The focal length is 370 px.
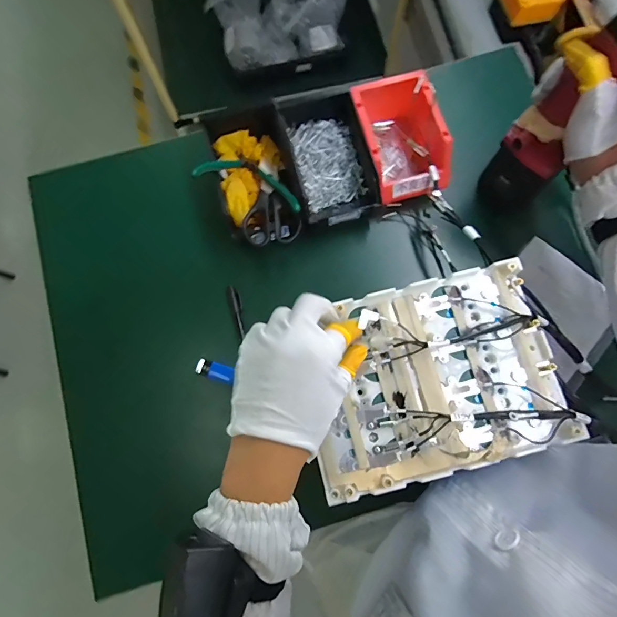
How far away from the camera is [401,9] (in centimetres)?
132.0

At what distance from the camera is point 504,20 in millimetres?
677

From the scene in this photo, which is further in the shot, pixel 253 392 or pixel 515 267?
pixel 515 267

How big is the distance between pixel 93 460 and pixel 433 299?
0.460 metres

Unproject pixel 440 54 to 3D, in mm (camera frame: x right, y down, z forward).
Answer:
(398, -758, 1166)

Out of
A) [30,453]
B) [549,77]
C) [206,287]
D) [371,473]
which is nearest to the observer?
[371,473]

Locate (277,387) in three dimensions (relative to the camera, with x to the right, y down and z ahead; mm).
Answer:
(-22, 57, 262)

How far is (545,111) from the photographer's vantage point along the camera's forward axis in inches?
17.35

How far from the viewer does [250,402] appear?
271 millimetres

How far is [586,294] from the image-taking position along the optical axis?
0.526m

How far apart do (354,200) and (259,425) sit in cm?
38.5

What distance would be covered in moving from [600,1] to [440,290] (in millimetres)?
294

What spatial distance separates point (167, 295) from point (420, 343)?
458 mm

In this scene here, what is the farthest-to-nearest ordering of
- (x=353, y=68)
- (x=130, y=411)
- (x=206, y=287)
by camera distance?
(x=353, y=68) > (x=206, y=287) > (x=130, y=411)

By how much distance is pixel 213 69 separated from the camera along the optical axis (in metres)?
1.396

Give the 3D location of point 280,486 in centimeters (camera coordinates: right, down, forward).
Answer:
(-2.0, 12.5, 25.4)

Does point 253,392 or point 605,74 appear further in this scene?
point 605,74

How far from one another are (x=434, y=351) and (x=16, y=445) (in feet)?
4.512

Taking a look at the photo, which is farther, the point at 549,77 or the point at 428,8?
the point at 428,8

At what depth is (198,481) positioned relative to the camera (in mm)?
541

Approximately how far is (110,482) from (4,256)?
1.868m

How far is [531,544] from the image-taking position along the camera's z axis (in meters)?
0.269

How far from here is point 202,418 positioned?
0.602 m
